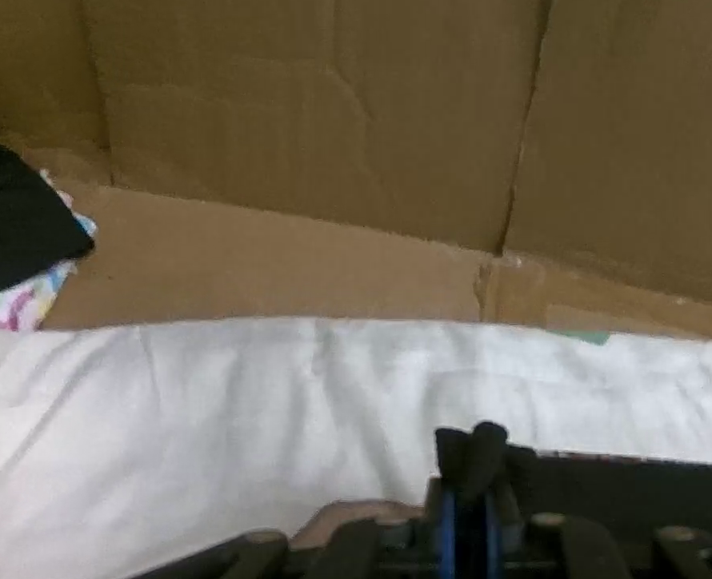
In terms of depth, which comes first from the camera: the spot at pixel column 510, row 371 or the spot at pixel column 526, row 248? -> The spot at pixel column 510, row 371
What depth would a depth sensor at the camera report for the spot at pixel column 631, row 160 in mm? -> 326 mm
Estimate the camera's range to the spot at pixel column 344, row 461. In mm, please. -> 255 mm
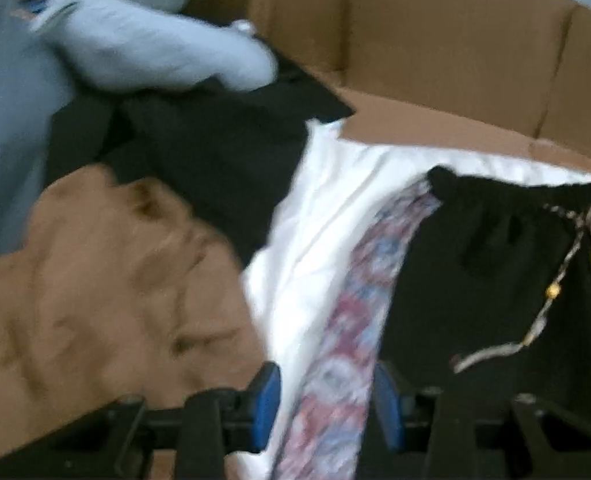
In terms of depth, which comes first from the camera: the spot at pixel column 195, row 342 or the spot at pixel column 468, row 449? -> The spot at pixel column 468, row 449
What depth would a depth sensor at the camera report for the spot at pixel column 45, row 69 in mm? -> 351 mm
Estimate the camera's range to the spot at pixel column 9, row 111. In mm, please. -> 325 mm
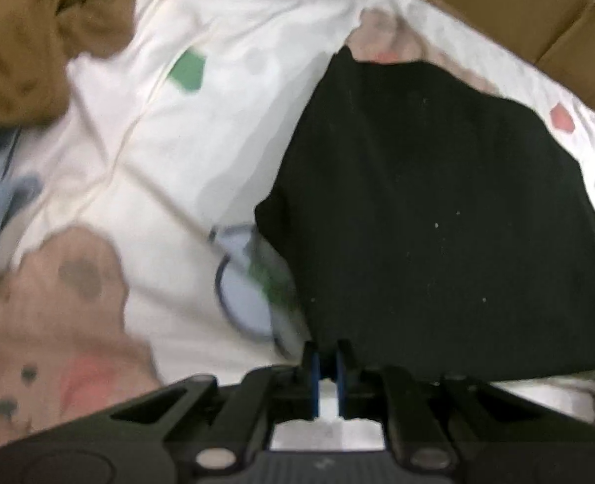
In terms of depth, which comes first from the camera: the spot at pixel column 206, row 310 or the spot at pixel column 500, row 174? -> The spot at pixel column 206, row 310
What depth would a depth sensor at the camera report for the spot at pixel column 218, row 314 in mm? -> 207 mm
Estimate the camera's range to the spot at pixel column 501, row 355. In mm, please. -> 185 mm
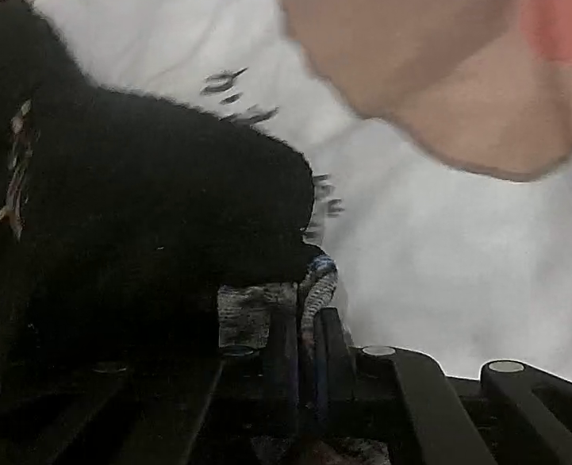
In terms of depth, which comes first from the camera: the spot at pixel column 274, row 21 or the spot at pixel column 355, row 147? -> The spot at pixel column 355, row 147
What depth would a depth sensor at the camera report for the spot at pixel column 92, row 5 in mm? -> 301 mm
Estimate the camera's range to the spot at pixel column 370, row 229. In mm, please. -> 196 mm
